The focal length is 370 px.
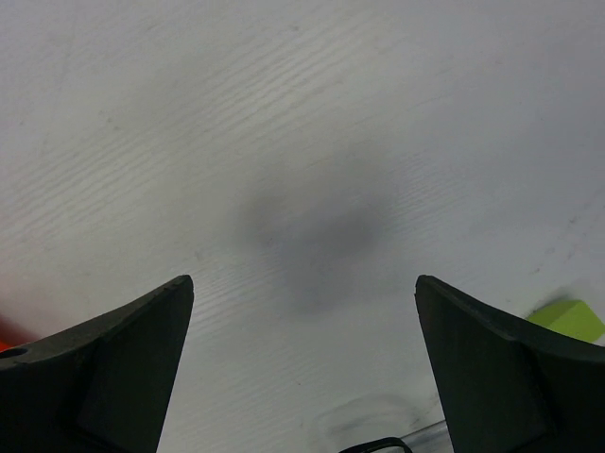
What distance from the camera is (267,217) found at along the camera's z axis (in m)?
0.190

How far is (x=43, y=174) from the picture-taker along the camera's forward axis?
7.35 inches

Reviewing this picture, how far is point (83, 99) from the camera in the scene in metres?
0.177

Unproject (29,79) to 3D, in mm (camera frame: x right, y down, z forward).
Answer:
(-134, -73, 175)

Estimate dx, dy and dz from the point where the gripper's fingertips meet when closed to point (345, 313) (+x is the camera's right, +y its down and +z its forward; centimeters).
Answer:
(2.1, 2.6, 5.3)

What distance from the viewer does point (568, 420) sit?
64mm

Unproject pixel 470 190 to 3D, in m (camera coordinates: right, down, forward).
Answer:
(0.080, -0.021, 0.184)

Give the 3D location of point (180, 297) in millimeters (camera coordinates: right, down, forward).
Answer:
(-47, 24, 135)

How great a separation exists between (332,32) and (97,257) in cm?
16.4

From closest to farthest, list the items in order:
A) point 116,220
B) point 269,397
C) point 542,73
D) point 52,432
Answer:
point 52,432, point 542,73, point 116,220, point 269,397

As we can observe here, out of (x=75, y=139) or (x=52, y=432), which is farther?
(x=75, y=139)

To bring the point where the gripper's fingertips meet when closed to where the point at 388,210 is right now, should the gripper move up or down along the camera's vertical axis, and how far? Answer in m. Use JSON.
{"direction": "up", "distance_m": 0.029}

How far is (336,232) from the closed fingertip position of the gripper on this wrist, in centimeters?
4.8

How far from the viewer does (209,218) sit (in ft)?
0.626

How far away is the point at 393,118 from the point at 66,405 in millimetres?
162

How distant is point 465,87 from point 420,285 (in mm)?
97

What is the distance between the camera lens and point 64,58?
0.173m

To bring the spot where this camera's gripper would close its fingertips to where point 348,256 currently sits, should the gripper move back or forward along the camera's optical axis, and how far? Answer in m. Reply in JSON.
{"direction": "forward", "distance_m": 0.045}

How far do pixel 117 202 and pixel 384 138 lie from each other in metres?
0.138

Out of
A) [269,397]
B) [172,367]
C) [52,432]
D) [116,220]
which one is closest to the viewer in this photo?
[52,432]

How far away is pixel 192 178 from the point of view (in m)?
0.186

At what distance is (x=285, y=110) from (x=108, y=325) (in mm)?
122

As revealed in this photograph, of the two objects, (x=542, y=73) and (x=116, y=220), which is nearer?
(x=542, y=73)

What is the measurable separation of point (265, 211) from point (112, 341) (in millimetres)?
110

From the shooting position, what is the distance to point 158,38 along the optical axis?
169 mm

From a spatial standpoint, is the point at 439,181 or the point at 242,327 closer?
the point at 439,181

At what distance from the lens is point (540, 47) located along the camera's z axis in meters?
0.167
